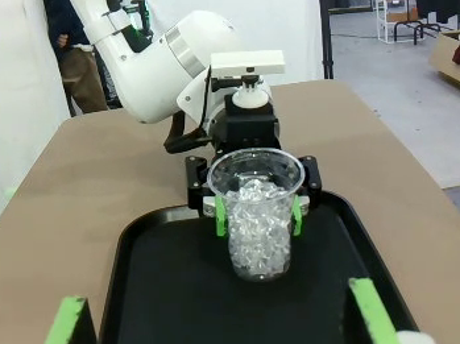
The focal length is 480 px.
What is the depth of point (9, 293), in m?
0.48
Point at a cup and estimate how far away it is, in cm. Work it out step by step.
Pixel: (255, 181)
Opposite edges: (255, 148), (255, 280)
Span in pixels = 280 - 148 = 132 px
Real span ≈ 12.2 cm
Distance = focal length × real span / span in pixels = 480 × 12.2 / 132 = 44.4 cm
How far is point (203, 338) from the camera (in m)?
0.37
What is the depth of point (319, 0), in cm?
232.2
